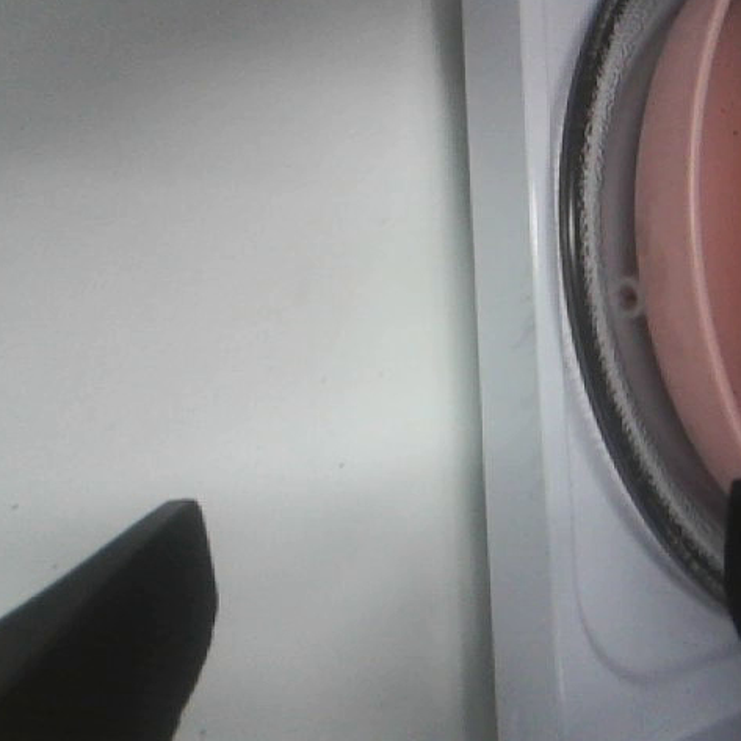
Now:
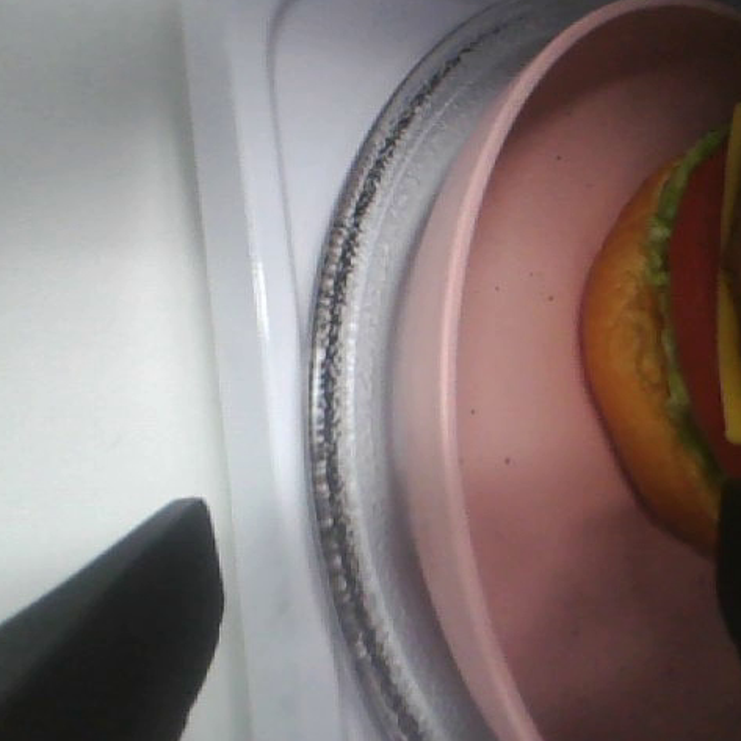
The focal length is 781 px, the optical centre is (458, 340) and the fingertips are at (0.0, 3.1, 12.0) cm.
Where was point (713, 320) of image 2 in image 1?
out of view
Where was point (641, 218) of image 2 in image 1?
out of view
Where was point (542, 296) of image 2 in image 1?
[729, 131]
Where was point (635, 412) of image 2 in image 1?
out of view
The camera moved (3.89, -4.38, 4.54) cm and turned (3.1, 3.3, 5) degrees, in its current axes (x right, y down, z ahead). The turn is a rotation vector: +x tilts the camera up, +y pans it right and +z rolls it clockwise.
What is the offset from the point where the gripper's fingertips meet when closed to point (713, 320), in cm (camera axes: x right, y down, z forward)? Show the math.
In image 1: out of view, so can't triangulate
Depth by eye ≈ 15.8 cm
Right of the camera = (x − centre x) × depth / focal length = (713 − 458) × 15.8 / 781 = 5.2 cm
Down from the camera = (y − centre y) × depth / focal length = (320 − 340) × 15.8 / 781 = -0.4 cm
From the fingertips = (right, down, depth) − fingertips = (5.2, -0.4, 15.8) − (0.0, 3.1, 12.0) = (5.2, -3.5, 3.8) cm
Is that point where the fingertips would close? no
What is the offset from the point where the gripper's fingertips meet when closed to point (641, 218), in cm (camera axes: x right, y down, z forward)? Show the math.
In image 1: out of view, so can't triangulate
Depth by eye ≈ 17.8 cm
Right of the camera = (x − centre x) × depth / focal length = (641 − 458) × 17.8 / 781 = 4.2 cm
Down from the camera = (y − centre y) × depth / focal length = (218 − 340) × 17.8 / 781 = -2.8 cm
From the fingertips = (right, down, depth) − fingertips = (4.2, -2.8, 17.8) − (0.0, 3.1, 12.0) = (4.2, -5.9, 5.8) cm
Is that point where the fingertips would close? no
